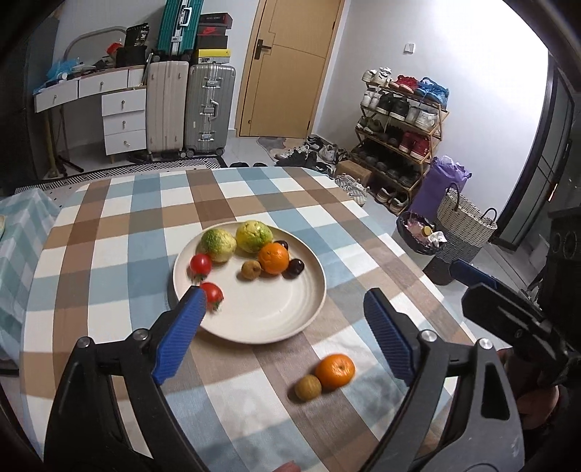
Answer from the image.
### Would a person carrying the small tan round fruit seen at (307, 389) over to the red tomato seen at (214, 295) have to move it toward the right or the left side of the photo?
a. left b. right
a

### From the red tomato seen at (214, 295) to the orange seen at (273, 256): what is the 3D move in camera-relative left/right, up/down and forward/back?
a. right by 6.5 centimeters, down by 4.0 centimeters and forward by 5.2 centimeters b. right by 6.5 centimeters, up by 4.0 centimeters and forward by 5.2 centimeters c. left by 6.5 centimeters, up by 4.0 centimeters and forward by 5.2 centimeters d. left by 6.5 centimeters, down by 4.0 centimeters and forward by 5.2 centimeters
b

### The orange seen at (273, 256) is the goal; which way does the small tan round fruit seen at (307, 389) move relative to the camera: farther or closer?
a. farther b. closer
a

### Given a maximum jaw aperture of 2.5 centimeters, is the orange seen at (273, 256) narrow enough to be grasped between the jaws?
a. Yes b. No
b

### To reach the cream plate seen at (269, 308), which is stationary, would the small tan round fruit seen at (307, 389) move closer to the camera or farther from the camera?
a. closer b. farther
b

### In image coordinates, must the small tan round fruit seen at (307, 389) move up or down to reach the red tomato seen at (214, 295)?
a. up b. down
a

